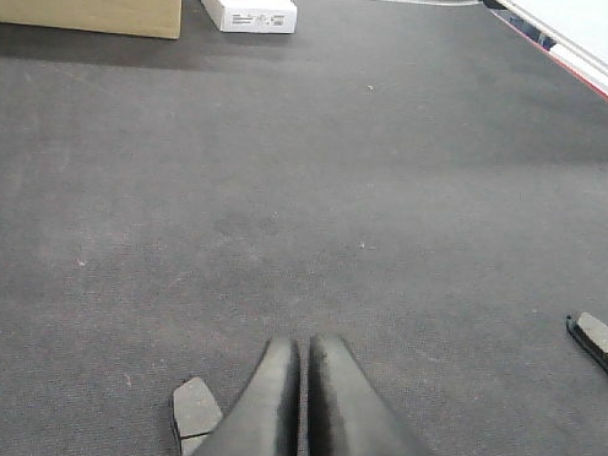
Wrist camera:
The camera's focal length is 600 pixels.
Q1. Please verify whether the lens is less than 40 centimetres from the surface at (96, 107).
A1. No.

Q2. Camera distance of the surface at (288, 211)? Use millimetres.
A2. 660 millimetres.

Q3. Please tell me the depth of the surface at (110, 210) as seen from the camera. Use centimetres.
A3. 60.9 centimetres.

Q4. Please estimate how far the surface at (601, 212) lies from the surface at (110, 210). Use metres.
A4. 0.592 metres.

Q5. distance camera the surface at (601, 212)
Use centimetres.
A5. 77.3 centimetres.

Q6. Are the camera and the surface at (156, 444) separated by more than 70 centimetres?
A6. No.

